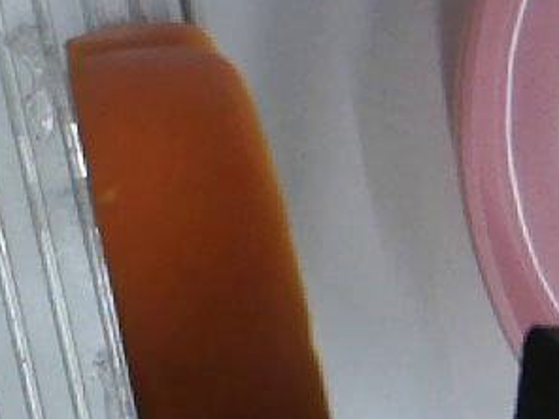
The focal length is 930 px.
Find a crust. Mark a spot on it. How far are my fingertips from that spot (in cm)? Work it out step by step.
Where the fingertips would meet: at (243, 398), depth ≈ 12.1 cm
Crust: at (210, 308), depth ≈ 8.7 cm
Ahead = object depth − fingertip depth = 8.7 − 12.1 = -3.4 cm
Right of the fingertips ≈ -0.3 cm
Down from the fingertips ≈ -1.7 cm
Straight-line distance = √(ahead² + right² + down²) = √((-3.4)² + (-0.3)² + (-1.7)²) = 3.8 cm
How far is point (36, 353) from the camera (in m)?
0.225
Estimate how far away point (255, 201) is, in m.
0.090
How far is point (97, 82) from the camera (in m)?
0.095
